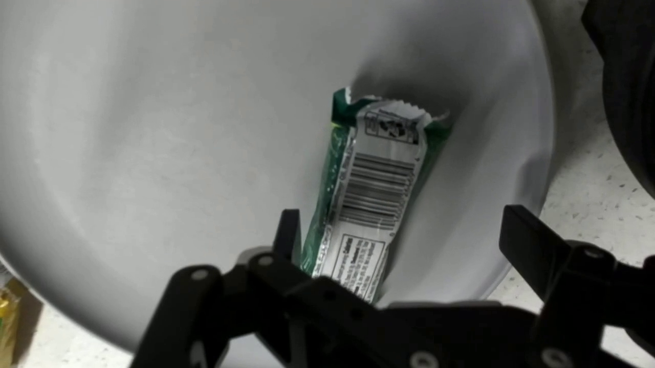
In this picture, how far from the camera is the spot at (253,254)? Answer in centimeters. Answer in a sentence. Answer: The estimated depth of the spot at (253,254) from the camera is 12.0 cm.
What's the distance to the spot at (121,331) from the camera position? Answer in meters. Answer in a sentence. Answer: Along the camera's viewing axis, the spot at (121,331) is 0.213 m out.
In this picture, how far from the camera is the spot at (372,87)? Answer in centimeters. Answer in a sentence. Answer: In camera coordinates, the spot at (372,87) has a depth of 16.1 cm.
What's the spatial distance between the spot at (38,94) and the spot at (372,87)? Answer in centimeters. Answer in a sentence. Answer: Taking depth into account, the spot at (38,94) and the spot at (372,87) are 14.5 cm apart.
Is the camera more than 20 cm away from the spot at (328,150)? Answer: No
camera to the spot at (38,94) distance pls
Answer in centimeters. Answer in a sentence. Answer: The range from the camera to the spot at (38,94) is 16.2 cm.
